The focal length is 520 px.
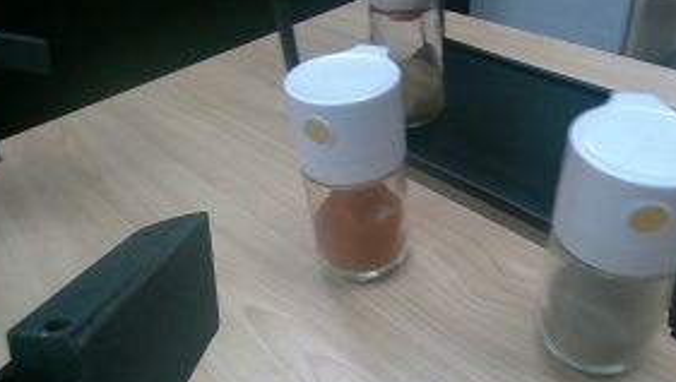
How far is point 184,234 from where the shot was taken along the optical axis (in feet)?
0.28

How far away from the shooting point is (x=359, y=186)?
28.6 centimetres

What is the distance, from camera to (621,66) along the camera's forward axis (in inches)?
20.21

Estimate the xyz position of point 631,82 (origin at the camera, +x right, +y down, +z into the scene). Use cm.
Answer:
(28.7, -10.6, 48.3)

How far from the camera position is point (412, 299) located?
309mm

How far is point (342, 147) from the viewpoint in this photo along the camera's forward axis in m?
0.27

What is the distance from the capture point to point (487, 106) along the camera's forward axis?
46.1 cm

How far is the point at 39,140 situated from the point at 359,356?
410 mm

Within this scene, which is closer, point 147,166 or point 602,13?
point 147,166

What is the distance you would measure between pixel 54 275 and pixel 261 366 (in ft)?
0.57

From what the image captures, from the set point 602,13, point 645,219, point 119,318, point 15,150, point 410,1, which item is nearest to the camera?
point 119,318

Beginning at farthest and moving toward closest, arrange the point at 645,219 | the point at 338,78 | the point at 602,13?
1. the point at 602,13
2. the point at 338,78
3. the point at 645,219

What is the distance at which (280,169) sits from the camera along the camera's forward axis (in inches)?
17.45

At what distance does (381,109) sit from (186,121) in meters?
0.32

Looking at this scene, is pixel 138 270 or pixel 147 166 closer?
pixel 138 270

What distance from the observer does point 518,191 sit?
0.36 m

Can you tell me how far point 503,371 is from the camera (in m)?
0.26

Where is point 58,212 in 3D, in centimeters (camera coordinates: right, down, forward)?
(-21.4, 1.7, 43.2)

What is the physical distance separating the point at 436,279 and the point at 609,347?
10.8 centimetres

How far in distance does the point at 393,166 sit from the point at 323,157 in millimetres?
40

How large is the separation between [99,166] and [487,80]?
1.196ft

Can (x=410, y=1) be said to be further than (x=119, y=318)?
Yes

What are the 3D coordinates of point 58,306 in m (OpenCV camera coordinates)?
(-0.033, 0.014, 0.067)
